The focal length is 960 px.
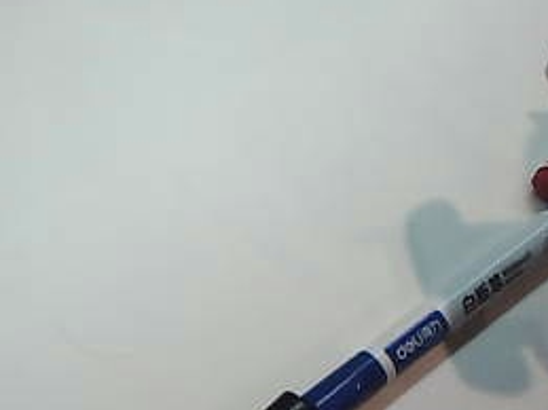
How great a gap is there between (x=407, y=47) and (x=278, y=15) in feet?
0.207

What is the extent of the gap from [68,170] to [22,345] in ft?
0.261

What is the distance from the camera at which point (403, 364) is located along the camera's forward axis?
0.366 m

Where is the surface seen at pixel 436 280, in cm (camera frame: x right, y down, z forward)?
(6.5, 2.9, 40.0)

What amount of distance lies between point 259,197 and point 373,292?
0.060 metres

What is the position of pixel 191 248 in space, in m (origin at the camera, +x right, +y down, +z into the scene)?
(-0.033, 0.018, 0.390)

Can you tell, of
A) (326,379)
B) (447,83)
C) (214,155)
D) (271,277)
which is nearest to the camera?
(326,379)

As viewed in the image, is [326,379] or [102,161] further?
[102,161]

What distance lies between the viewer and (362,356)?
0.364 meters

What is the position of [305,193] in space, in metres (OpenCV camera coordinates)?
(0.013, -0.005, 0.412)

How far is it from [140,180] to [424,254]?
0.121 meters

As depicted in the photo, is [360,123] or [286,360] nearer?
[286,360]

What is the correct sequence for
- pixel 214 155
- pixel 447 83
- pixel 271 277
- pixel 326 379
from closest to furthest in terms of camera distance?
pixel 326 379, pixel 271 277, pixel 214 155, pixel 447 83

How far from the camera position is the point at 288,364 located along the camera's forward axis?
37.2 cm

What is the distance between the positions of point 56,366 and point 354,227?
0.134m

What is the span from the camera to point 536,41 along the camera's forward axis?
47.7 cm

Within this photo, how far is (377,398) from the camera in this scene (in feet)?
1.215

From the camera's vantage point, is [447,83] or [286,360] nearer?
[286,360]

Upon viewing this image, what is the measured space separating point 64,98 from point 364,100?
13.7cm

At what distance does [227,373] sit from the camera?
36.6cm

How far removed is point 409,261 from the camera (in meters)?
0.403

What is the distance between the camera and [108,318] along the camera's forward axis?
370 mm

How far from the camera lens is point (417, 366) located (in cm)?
37.9
